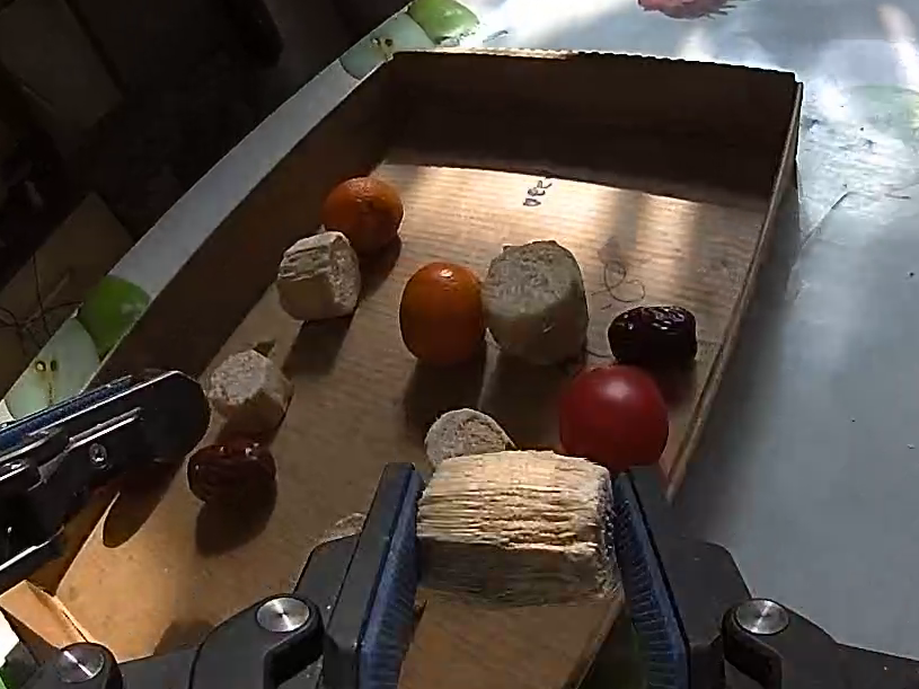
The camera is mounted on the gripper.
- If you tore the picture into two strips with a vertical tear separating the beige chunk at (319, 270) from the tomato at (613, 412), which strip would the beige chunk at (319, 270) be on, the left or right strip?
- Left
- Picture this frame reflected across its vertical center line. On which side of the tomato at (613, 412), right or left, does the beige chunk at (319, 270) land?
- Right
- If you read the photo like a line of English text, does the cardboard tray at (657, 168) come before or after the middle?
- After
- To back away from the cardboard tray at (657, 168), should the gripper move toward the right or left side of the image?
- Left
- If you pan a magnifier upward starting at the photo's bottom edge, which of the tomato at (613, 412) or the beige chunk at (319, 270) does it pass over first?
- The tomato
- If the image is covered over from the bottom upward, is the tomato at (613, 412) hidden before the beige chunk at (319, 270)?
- Yes
